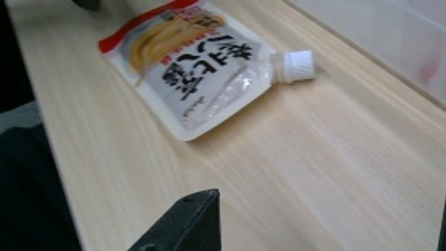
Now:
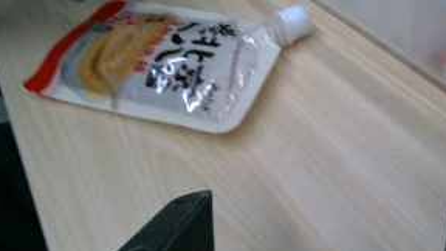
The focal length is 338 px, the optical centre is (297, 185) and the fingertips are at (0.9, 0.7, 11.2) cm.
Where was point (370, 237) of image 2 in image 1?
[364, 226]
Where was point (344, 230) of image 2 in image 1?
[342, 220]
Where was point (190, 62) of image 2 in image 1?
[197, 71]
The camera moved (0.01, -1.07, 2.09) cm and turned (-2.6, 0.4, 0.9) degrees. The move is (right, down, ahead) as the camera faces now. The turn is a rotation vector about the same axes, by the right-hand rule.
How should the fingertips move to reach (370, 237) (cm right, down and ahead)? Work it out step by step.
Same point in image 1: (364, 226)
Lens distortion: small
Corrected for the turn = (364, 226) rotated by (2.6, -0.4, -0.9) degrees = (362, 209)
Shift in y = 209 - 237 = -28 px
Pixels from centre = 209 - 185 = 24 px
Depth = (focal length * move down - pixels from centre * move ahead) / shift = (338 * (-1.07) - 24 * 2.09) / (-28) = (-361.66 - 50.16) / (-28) = -411.82 / (-28) = 14.7 cm
Right of the camera = (x - centre x) * depth / focal length = (370 - 297) * 14.7 / 338 = 3.2 cm
Down from the camera = (y - centre y) * depth / focal length = (237 - 185) * 14.7 / 338 = 2.3 cm
From the fingertips = (right, down, depth) - fingertips = (3.2, 2.3, 14.7) - (0.9, 0.7, 11.2) = (2.3, 1.6, 3.5) cm
If I closed now, would that point be between the fingertips? no
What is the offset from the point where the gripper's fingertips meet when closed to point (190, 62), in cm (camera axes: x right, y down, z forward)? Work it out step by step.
Same point in image 1: (197, 71)
Lens distortion: small
Corrected for the turn = (197, 71) rotated by (2.6, -0.4, -0.9) degrees = (191, 55)
Shift in y = 55 - 62 = -7 px, too small to triangulate
Depth by eye ~ 18.4 cm
Right of the camera = (x - centre x) * depth / focal length = (190 - 297) * 18.4 / 338 = -5.8 cm
Down from the camera = (y - centre y) * depth / focal length = (62 - 185) * 18.4 / 338 = -6.7 cm
From the fingertips = (right, down, depth) - fingertips = (-5.8, -6.7, 18.4) - (0.9, 0.7, 11.2) = (-6.7, -7.4, 7.2) cm
If I closed now, would that point be between the fingertips? no
